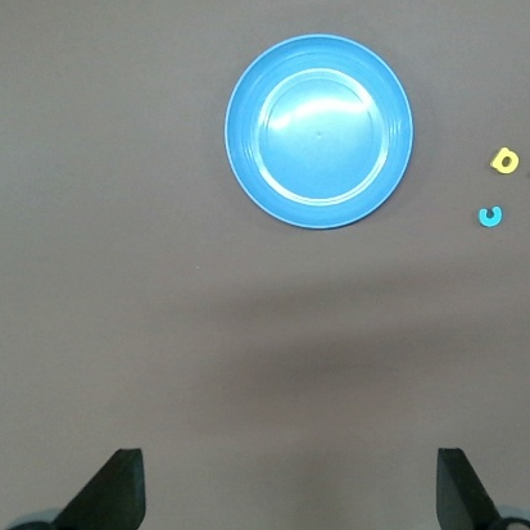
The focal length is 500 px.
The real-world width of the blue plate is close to 19.8 cm.
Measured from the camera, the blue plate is 53.7 cm away.
